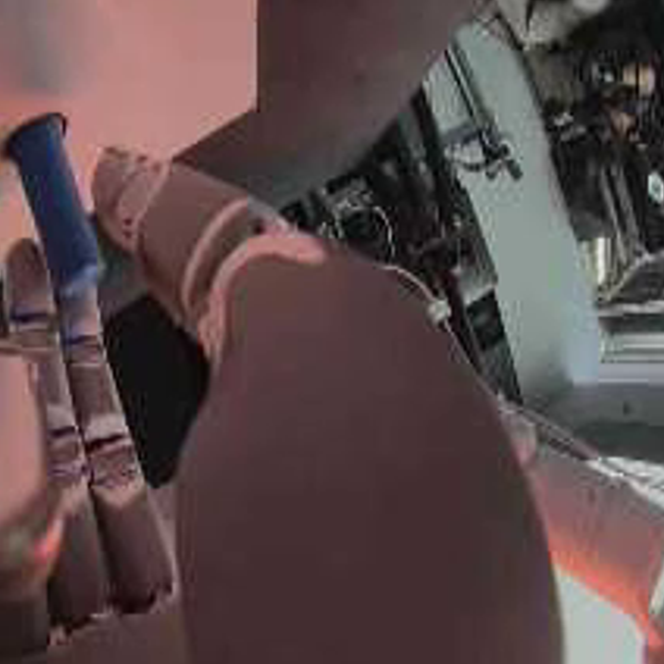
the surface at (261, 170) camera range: 35.5 cm
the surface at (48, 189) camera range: 9.6 cm
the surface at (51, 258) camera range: 9.8 cm
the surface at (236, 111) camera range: 20.8 cm
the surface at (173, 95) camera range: 15.2 cm
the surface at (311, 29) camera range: 18.2 cm
